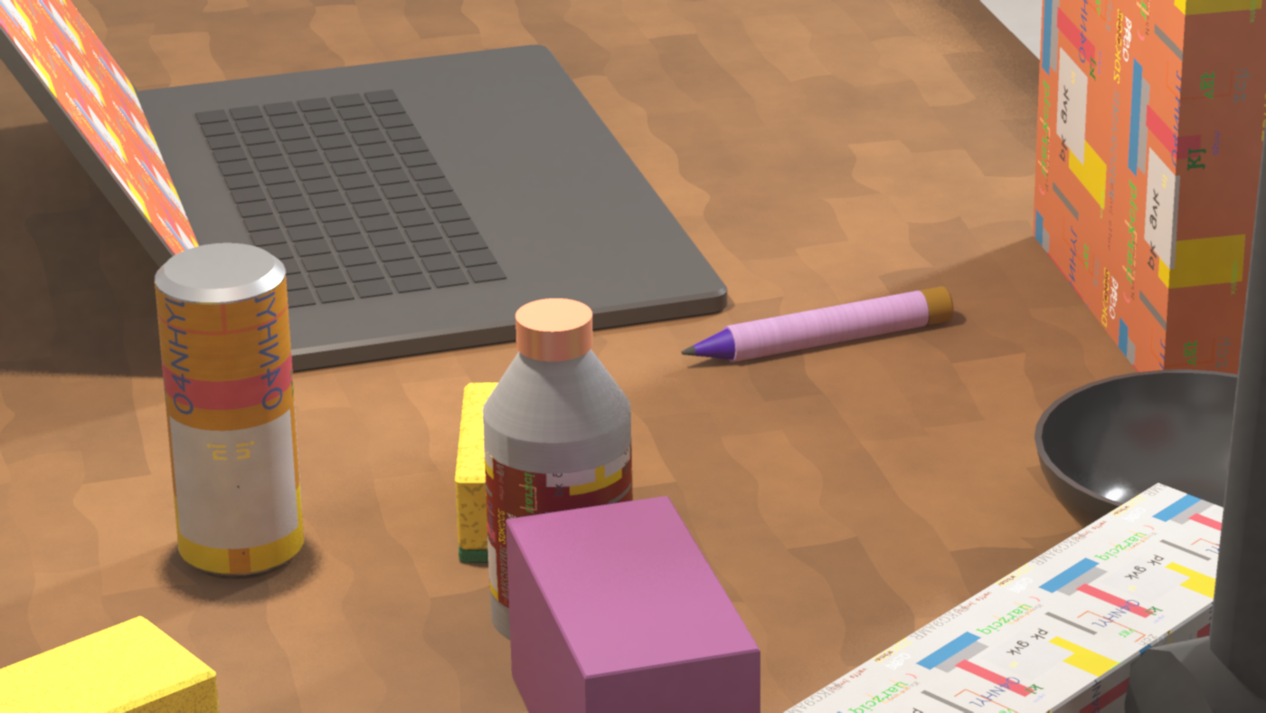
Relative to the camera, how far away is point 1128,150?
5.008ft

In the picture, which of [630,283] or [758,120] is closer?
[630,283]

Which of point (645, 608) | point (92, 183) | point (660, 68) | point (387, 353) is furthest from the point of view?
point (660, 68)

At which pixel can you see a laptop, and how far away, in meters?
(376, 188), 1.727 meters

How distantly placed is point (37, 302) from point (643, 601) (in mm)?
522

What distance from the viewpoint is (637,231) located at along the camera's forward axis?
167.2cm

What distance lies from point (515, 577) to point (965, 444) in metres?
0.287

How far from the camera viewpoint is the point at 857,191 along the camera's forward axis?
174.3 centimetres

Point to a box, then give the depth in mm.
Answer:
(623, 616), 1215 mm

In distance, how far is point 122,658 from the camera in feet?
4.130

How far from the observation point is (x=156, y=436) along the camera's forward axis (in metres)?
1.505

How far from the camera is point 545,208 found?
170.0 cm

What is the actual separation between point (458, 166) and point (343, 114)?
0.328 feet

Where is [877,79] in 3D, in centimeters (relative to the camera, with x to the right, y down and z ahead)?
(13.9, -15.8, 188.7)

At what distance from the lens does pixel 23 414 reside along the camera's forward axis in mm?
1527

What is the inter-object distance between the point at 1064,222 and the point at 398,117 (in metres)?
0.391

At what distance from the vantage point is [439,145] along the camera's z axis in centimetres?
177.8

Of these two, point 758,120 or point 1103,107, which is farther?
point 758,120

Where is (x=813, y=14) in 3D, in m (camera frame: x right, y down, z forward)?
(0.108, -0.205, 1.984)
